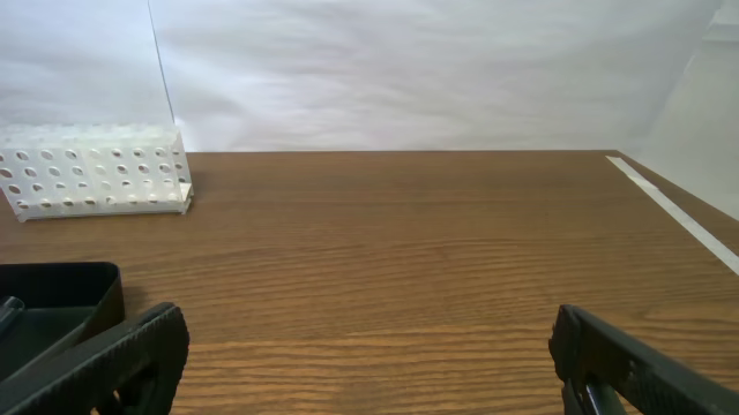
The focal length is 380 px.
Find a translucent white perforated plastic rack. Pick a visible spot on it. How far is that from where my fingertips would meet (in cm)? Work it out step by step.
Where the fingertips would meet: at (371, 323), depth: about 9.8 cm
Translucent white perforated plastic rack: at (81, 171), depth: about 40.6 cm
Forward = object depth - fingertip depth = 40.6 - 9.8 = 30.8 cm
Right of the fingertips: about -31.4 cm
Down from the fingertips: about -7.3 cm
Distance = sqrt(forward^2 + right^2 + down^2) = sqrt(30.8^2 + (-31.4)^2 + (-7.3)^2) = 44.6 cm
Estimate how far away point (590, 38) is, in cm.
58.9
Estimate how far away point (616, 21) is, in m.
0.580
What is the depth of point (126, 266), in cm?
36.5
